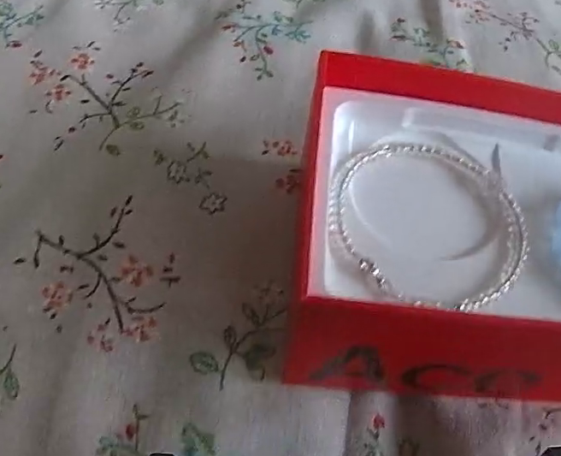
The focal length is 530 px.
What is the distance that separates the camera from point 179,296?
0.693ft

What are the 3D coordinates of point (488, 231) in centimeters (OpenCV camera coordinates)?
(6.6, 0.1, 19.2)

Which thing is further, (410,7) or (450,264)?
(410,7)

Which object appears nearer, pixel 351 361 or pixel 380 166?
pixel 351 361

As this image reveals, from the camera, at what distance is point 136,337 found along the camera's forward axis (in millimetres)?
201

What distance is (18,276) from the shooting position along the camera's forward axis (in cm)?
20.6

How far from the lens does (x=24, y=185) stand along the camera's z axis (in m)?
0.230

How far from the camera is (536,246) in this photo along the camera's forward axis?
0.189 meters

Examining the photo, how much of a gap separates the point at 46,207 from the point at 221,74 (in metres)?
0.094

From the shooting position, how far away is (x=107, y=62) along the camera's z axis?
27.2cm

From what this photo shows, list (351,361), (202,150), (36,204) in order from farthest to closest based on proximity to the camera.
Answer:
1. (202,150)
2. (36,204)
3. (351,361)

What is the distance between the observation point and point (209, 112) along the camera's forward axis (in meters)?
0.254

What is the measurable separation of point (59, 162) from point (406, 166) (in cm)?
13.3

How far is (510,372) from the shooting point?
0.174m

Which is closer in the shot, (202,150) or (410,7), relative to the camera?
(202,150)

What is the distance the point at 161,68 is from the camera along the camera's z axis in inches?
10.62

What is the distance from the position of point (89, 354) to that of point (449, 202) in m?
0.127

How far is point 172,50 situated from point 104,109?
4.5 centimetres

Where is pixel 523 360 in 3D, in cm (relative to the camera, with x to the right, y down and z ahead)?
(6.9, 3.8, 16.7)

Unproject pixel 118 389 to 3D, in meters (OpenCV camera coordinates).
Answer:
(-0.053, 0.050, 0.191)

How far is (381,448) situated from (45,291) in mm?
124

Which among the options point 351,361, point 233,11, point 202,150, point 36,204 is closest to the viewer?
point 351,361

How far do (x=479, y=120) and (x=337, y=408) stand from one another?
110 millimetres
